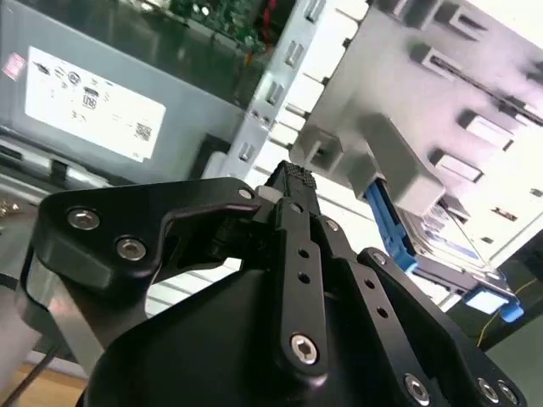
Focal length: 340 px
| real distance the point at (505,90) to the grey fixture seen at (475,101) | 2.8 centimeters. |
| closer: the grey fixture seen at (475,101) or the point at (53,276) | The point at (53,276). |
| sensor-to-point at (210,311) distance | 7.1 centimeters. |
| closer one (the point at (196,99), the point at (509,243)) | The point at (196,99). |
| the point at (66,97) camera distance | 19.6 centimeters. |
